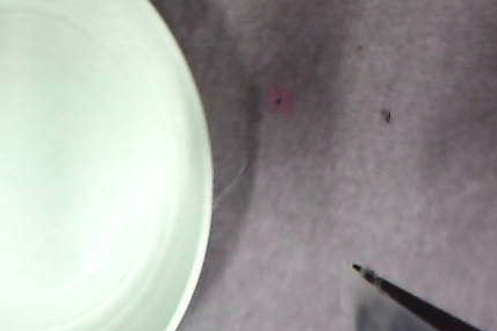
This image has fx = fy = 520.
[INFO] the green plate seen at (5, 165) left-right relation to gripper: Left
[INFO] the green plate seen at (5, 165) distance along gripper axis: 10.7 cm
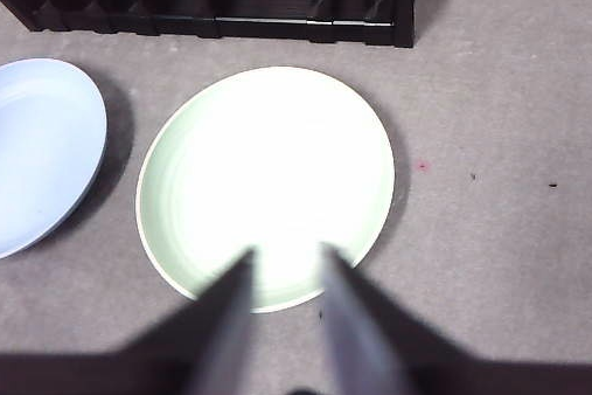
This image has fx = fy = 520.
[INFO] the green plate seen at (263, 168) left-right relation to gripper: Left
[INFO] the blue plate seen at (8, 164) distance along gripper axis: 33.0 cm
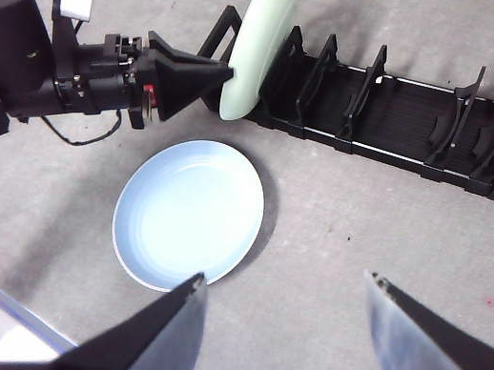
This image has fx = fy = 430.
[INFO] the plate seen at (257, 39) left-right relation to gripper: Left
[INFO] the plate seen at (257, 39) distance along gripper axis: 33.6 cm
